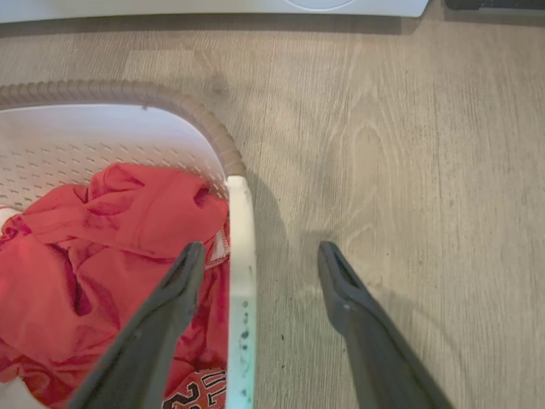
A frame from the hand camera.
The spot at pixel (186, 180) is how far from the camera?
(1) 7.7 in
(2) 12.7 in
1
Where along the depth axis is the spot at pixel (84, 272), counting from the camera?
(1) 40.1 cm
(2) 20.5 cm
2
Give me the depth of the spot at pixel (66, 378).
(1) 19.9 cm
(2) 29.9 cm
1
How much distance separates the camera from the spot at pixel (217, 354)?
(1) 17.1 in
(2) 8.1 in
2
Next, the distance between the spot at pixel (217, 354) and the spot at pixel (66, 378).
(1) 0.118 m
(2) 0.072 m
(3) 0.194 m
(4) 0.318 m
1
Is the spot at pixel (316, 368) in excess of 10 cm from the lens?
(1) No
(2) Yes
2
